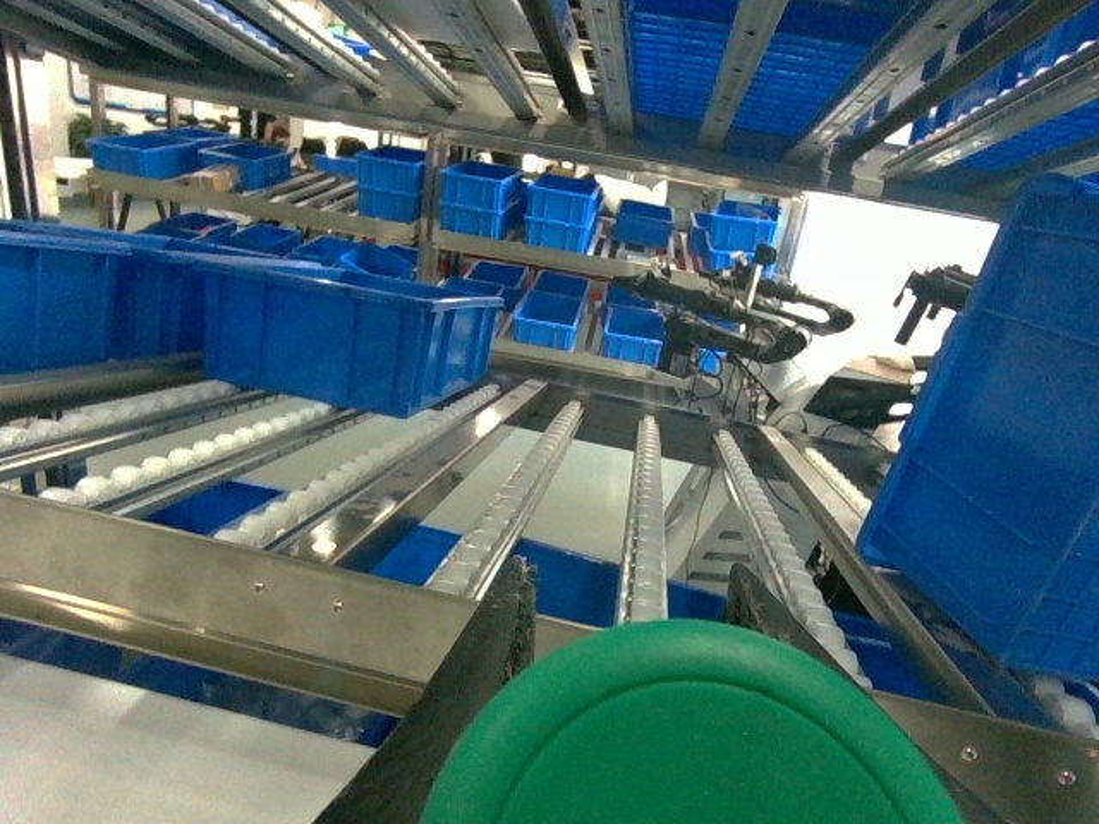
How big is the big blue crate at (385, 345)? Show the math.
True span ≈ 44.1 cm
Endpoints: (206, 312), (486, 364)
Span in the image = √((486 − 206)² + (364 − 312)²) = 285 px
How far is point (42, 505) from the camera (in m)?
0.450
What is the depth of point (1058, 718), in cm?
46.3
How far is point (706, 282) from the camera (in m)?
1.482
